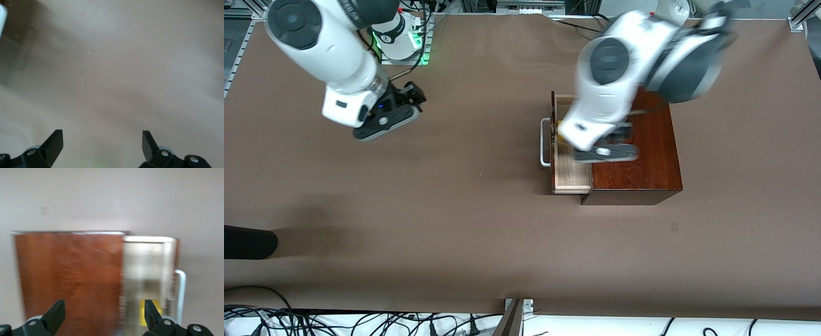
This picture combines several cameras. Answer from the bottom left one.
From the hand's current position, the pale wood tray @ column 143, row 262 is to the right.
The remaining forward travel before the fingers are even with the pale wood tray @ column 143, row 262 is 222 millimetres.
